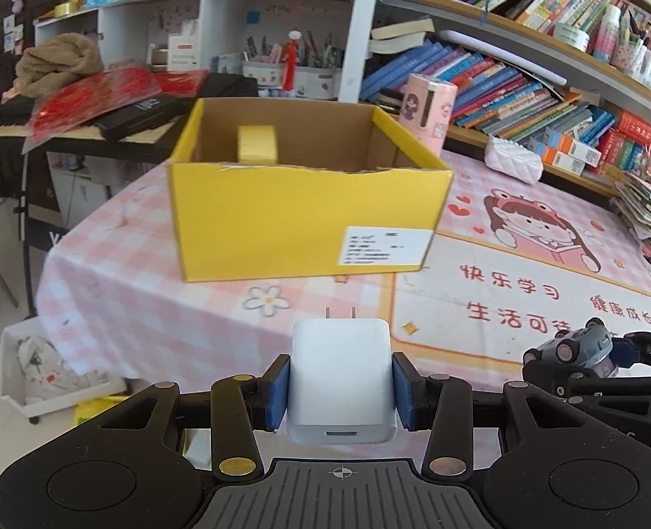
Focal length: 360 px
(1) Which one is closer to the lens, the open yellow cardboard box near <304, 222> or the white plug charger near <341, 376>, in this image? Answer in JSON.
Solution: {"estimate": "white plug charger"}
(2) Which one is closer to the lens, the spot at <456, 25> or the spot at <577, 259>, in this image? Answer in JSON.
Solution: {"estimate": "spot at <577, 259>"}
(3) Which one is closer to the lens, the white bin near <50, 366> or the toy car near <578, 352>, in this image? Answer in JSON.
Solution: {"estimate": "toy car"}
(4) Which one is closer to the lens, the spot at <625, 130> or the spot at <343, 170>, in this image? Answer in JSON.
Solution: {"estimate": "spot at <343, 170>"}
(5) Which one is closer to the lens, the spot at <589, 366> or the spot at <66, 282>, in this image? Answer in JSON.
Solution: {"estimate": "spot at <589, 366>"}
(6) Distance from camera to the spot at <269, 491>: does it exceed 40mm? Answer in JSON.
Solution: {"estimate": true}
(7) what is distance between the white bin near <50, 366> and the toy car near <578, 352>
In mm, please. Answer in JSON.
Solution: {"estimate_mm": 1280}
